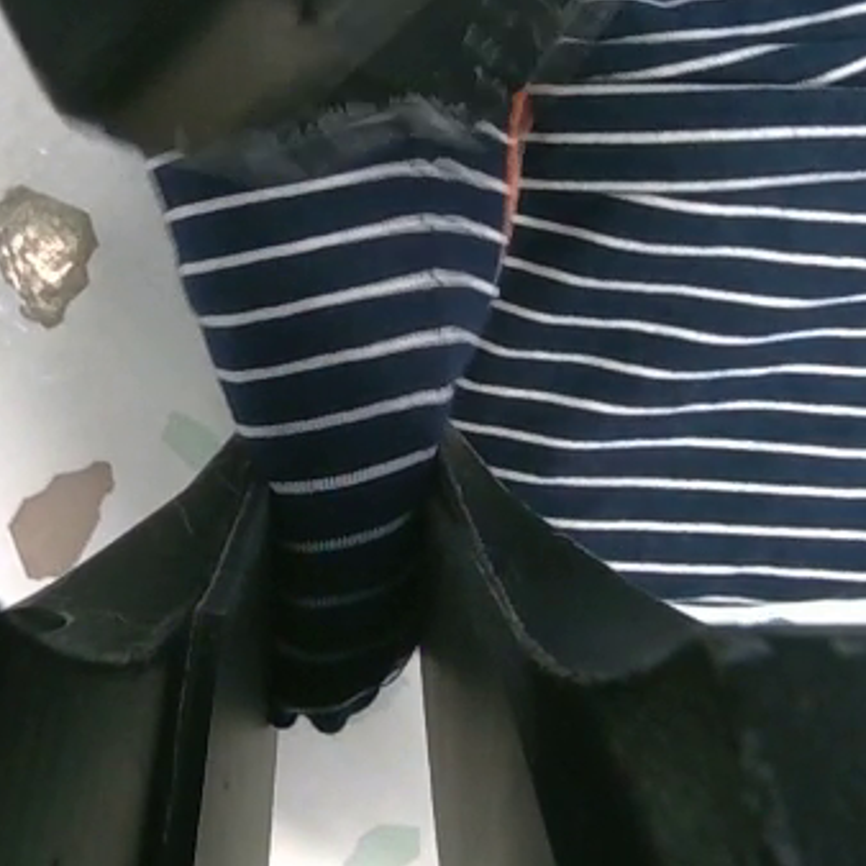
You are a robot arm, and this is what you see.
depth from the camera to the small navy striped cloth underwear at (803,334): 15 centimeters
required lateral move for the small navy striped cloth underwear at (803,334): Right
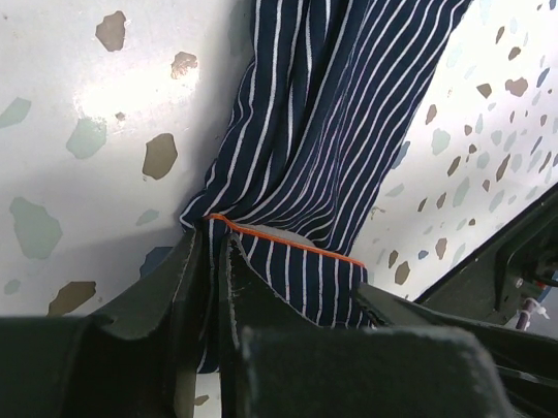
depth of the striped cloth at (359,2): 14 centimeters
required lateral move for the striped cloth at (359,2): Right
